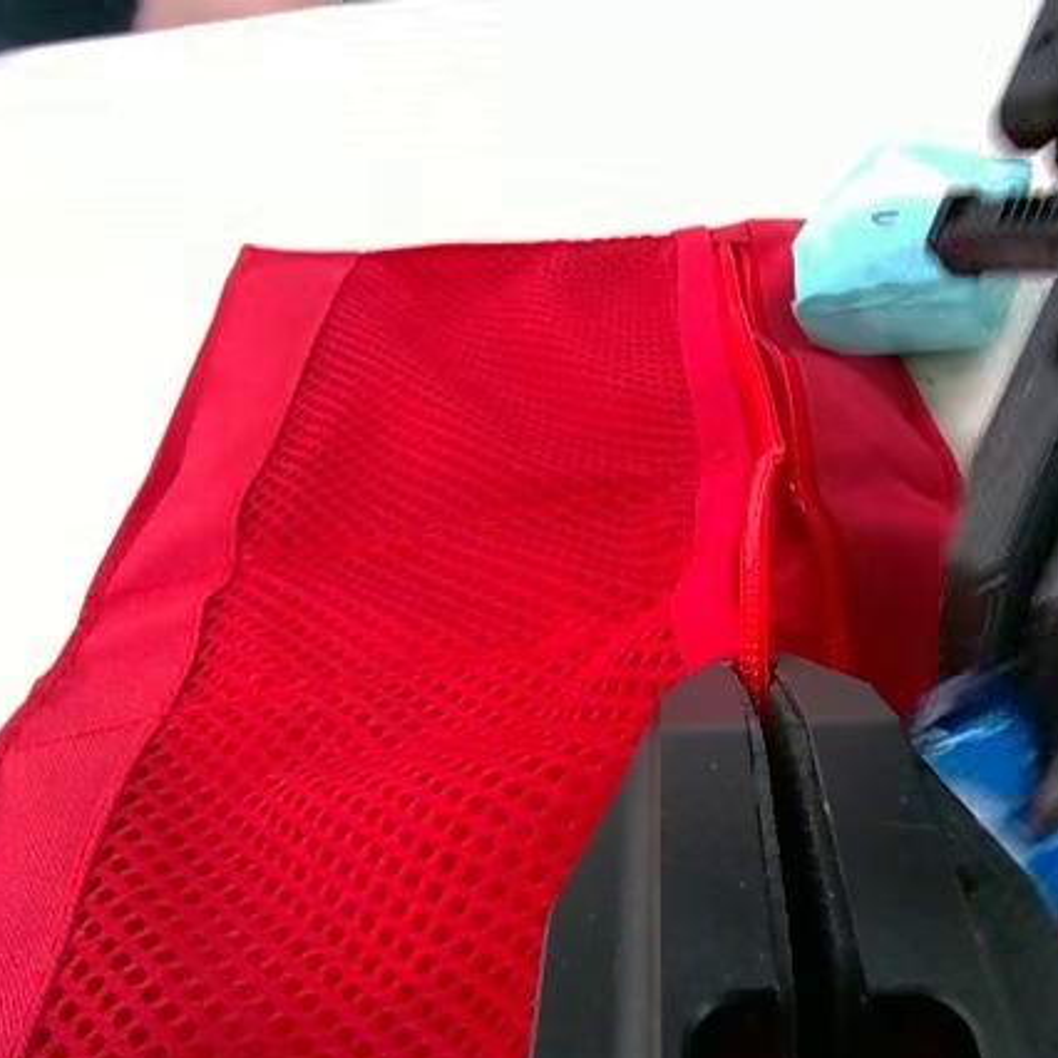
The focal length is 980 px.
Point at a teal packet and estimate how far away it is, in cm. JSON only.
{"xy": [872, 296], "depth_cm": 20.6}
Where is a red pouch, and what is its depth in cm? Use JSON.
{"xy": [209, 942], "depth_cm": 12.6}
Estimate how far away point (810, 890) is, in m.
0.07
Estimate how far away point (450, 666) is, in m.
0.16
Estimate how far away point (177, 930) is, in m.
0.13
